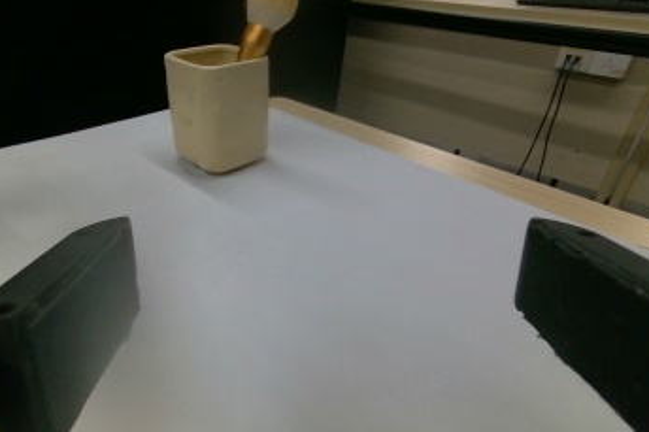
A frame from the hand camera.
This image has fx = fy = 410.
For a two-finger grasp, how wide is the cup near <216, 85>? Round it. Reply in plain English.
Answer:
Just about 0.09 metres.
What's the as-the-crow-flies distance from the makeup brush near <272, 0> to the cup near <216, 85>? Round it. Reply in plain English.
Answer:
Best guess: 0.09 metres.
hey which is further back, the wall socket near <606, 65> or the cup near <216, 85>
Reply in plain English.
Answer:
The wall socket is the farther one.
